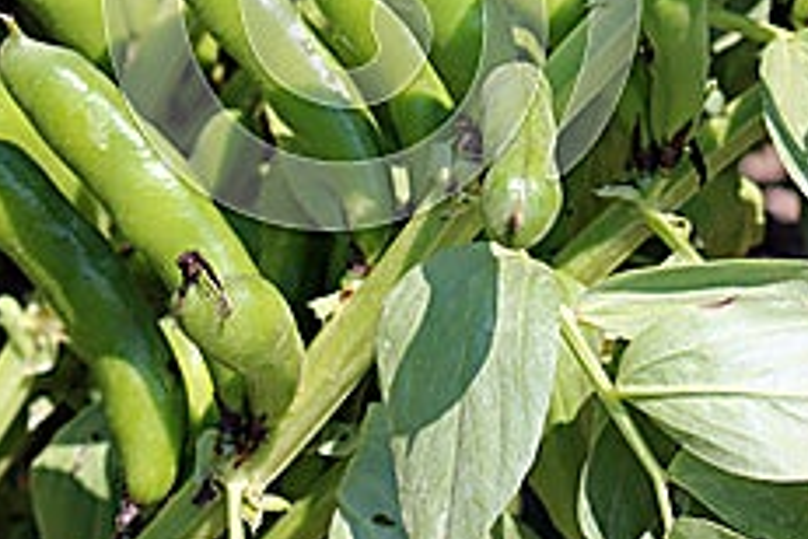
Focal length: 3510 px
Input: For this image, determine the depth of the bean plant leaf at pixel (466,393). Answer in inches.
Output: The bean plant leaf at pixel (466,393) sits about 26.9 in away.
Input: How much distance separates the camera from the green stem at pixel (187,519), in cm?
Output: About 74.8 cm from the camera.
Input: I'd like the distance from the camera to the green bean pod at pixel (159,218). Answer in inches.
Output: Close to 28.8 in.
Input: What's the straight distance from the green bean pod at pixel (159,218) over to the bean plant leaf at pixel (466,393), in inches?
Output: That's roughly 3.3 in.
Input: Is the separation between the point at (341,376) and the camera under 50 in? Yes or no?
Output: Yes.
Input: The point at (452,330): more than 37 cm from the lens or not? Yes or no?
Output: Yes.
